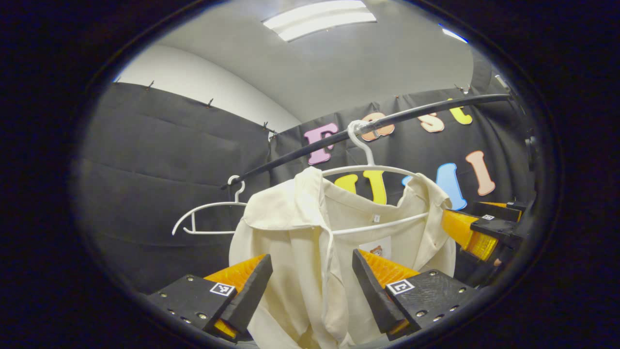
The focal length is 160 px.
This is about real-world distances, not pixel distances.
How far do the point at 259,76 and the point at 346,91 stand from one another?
5.720 feet

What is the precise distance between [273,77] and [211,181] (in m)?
2.68

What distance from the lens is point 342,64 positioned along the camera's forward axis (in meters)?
1.89

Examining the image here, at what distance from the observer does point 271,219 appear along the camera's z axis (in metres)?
0.17

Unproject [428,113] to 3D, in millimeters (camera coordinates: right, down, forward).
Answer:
(226, -137, 203)

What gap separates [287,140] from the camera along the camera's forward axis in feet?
4.66

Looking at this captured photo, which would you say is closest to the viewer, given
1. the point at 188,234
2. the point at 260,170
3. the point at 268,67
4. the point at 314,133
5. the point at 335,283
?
the point at 335,283

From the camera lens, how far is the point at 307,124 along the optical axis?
1393 mm

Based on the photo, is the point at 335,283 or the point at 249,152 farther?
the point at 249,152

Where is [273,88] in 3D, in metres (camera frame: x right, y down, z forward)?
(-0.745, -2.079, 2.663)

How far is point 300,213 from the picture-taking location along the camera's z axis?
0.16m

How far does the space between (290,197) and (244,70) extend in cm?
329.2

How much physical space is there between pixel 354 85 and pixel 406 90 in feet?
3.35

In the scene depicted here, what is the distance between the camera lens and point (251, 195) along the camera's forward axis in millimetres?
1036

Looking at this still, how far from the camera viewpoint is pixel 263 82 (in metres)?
2.48

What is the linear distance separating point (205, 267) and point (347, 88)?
3370 millimetres

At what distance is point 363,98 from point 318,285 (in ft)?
10.88

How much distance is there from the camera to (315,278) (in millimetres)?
145

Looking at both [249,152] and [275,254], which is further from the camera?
[249,152]

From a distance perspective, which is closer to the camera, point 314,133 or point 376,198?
point 376,198

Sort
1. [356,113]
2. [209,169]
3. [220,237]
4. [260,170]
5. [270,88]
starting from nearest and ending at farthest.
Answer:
[260,170]
[220,237]
[209,169]
[356,113]
[270,88]

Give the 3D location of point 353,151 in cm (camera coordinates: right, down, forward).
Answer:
(30.4, -19.6, 102.9)

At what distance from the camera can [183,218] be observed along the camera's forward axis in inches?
11.65
